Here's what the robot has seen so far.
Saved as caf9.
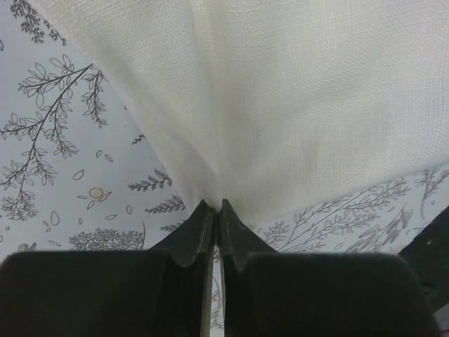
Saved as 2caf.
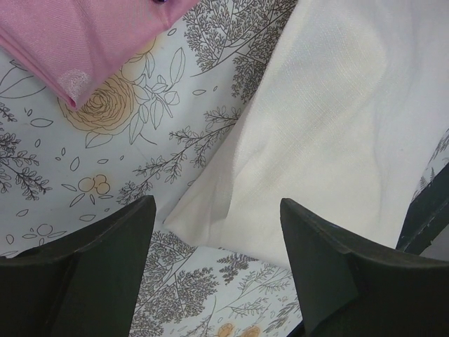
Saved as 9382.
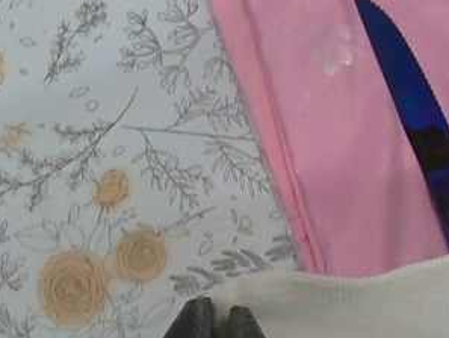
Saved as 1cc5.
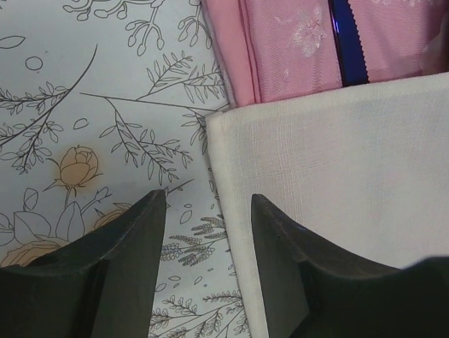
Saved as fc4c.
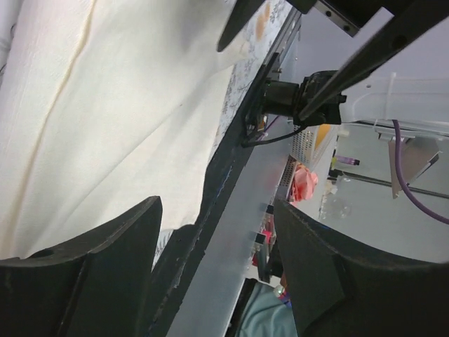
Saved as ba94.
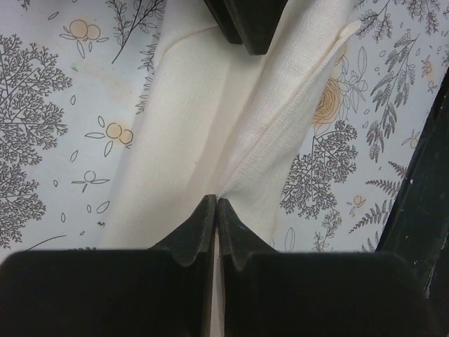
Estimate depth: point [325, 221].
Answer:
21.8 centimetres
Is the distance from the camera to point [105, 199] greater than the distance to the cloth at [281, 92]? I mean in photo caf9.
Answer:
yes
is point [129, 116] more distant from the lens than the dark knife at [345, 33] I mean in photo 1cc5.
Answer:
no
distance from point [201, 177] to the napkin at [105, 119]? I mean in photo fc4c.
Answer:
17.2 centimetres
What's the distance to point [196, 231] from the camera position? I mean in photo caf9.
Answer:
9.5 centimetres
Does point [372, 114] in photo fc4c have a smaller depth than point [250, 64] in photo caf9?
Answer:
no
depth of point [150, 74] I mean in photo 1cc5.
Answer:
15.2 centimetres
